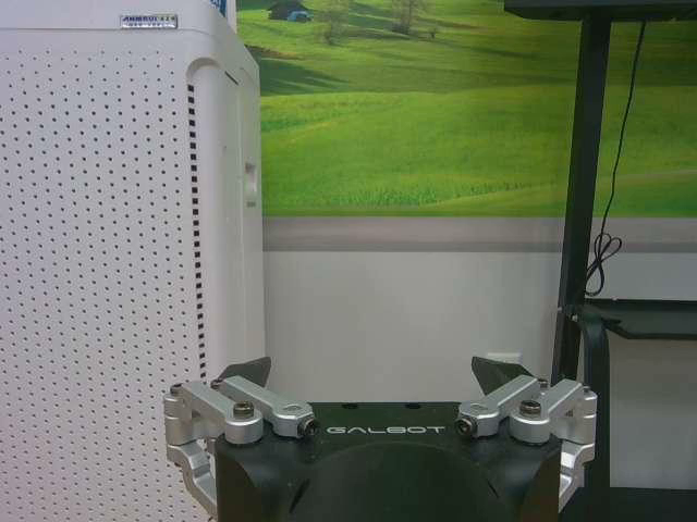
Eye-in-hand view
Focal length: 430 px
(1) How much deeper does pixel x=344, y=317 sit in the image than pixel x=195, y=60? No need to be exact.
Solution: 56 cm
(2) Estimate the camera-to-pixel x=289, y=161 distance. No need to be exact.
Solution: 102 cm
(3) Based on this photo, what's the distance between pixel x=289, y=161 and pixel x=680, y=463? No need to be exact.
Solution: 128 cm
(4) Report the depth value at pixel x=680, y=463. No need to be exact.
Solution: 113 cm
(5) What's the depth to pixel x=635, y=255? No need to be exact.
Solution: 104 cm
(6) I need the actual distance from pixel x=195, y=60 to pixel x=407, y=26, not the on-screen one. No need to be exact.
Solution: 62 cm
